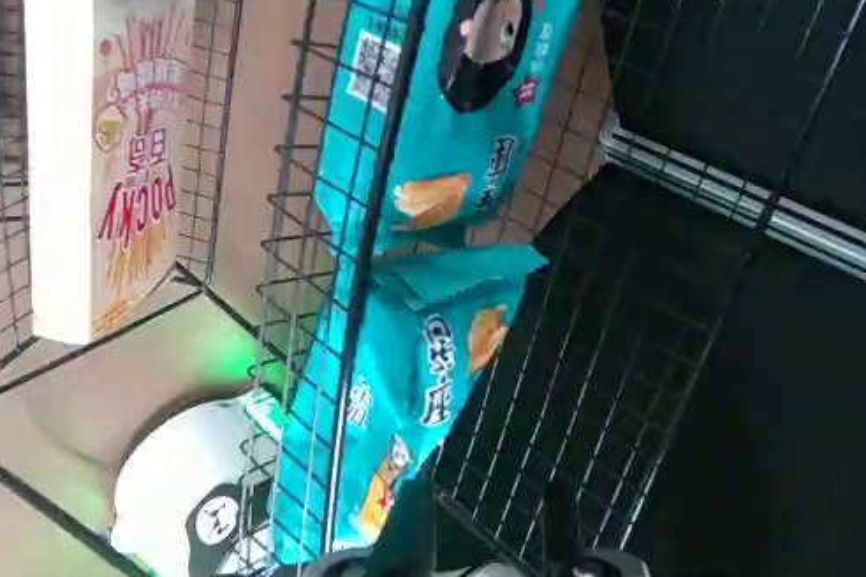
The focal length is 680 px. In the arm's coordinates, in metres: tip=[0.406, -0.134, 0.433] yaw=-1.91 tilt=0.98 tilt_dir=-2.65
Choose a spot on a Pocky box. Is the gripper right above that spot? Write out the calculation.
Pocky box: pixel (106, 146)
Spot straight below the gripper: (91, 166)
Error right in the image ≈ 0.009 m
Error up in the image ≈ 0.003 m
Image right, in the arm's axes = (cos(yaw), sin(yaw)) = (cos(-1.91), sin(-1.91)) = (-0.333, -0.943)
Image up, in the arm's axes = (-sin(yaw), cos(yaw)) = (0.943, -0.333)
Move = error right * image right + error up * image up = 0.009 * (-0.333, -0.943) + 0.003 * (0.943, -0.333) = (0.000, -0.009) m
New position = tip + move = (0.406, -0.134) + (0.000, -0.009) = (0.406, -0.143) m
Distance to move = sqrt(0.000^2 + (-0.009)^2) = 0.009 m
Lined up (within 0.02 m)? 0.009 < 0.02, so yes
